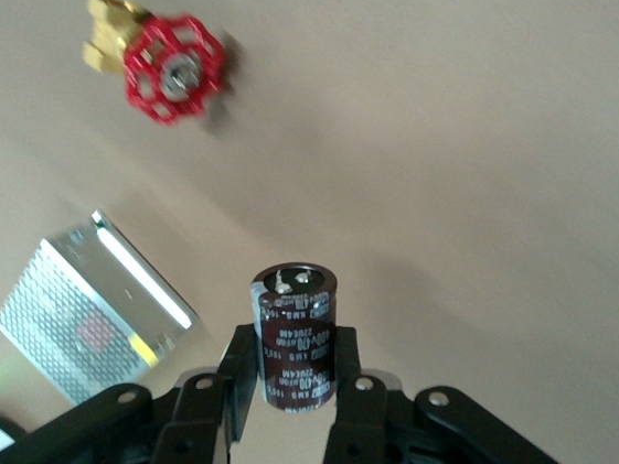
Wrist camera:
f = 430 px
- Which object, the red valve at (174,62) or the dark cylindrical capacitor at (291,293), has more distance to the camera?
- The red valve
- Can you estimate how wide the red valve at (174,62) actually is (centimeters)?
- 4.2 cm
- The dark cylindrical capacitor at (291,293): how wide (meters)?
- 0.027 m
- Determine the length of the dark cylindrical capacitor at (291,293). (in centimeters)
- 5.4 cm
